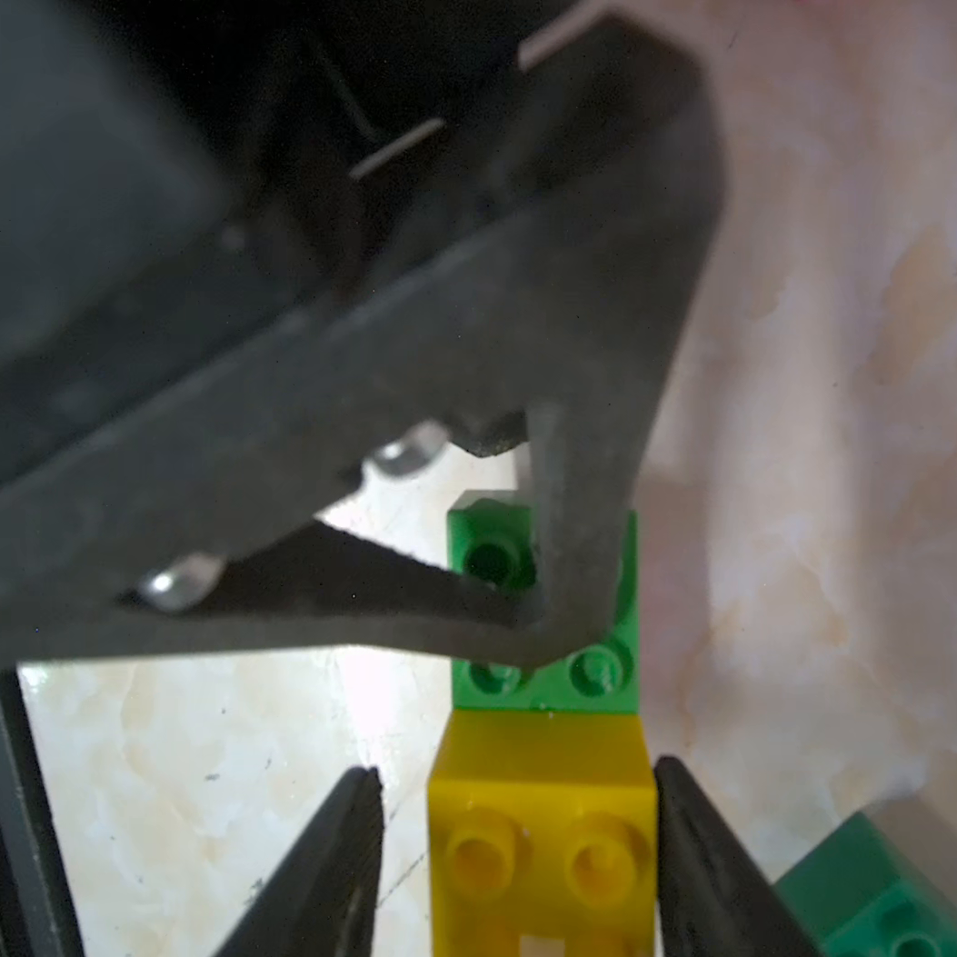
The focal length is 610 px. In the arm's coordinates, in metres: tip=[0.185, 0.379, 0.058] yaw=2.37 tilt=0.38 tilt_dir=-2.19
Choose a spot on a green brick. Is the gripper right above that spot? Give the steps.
Green brick: at (592, 679)
Spot straight below the gripper: (521, 808)
Gap right in the picture ≈ 0.011 m
Gap up in the picture ≈ 0.018 m
Picture right, in the arm's axes = (cos(yaw), sin(yaw)) = (cos(2.37), sin(2.37)) = (-0.717, 0.697)
Picture up, in the arm's axes = (-sin(yaw), cos(yaw)) = (-0.697, -0.717)
Move = gap right × picture right + gap up × picture up = 0.011 × (-0.717, 0.697) + 0.018 × (-0.697, -0.717) = (-0.020, -0.005) m
New position = tip + move = (0.185, 0.379) + (-0.020, -0.005) = (0.165, 0.374) m
Length of the move = √((-0.020)² + (-0.005)²) = 0.021 m
Lined up (within 0.02 m)? 0.021 ≥ 0.02, so no
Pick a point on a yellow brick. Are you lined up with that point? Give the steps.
Yellow brick: at (543, 784)
Spot straight below the gripper: (521, 808)
Gap right in the picture ≈ 0.004 m
Gap up in the picture ≈ 0.011 m
Picture right, in the arm's axes = (cos(yaw), sin(yaw)) = (cos(2.37), sin(2.37)) = (-0.717, 0.697)
Picture up, in the arm's axes = (-sin(yaw), cos(yaw)) = (-0.697, -0.717)
Move = gap right × picture right + gap up × picture up = 0.004 × (-0.717, 0.697) + 0.011 × (-0.697, -0.717) = (-0.011, -0.005) m
New position = tip + move = (0.185, 0.379) + (-0.011, -0.005) = (0.174, 0.374) m
Length of the move = √((-0.011)² + (-0.005)²) = 0.012 m
Lined up (within 0.02 m)? 0.012 < 0.02, so yes
